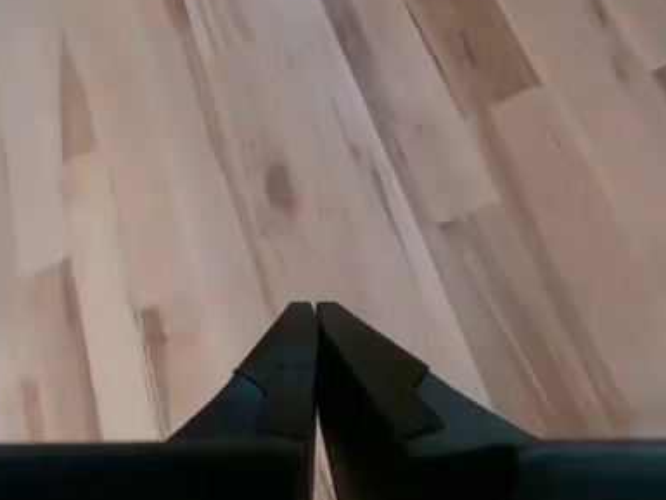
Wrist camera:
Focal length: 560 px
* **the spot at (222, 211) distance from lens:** 34.4 centimeters
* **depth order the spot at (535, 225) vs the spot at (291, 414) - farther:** the spot at (535, 225)
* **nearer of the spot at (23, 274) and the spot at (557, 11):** the spot at (557, 11)
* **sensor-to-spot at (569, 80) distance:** 30.4 centimeters
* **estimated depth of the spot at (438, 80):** 32.4 centimeters
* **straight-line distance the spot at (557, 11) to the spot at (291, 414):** 31.5 centimeters
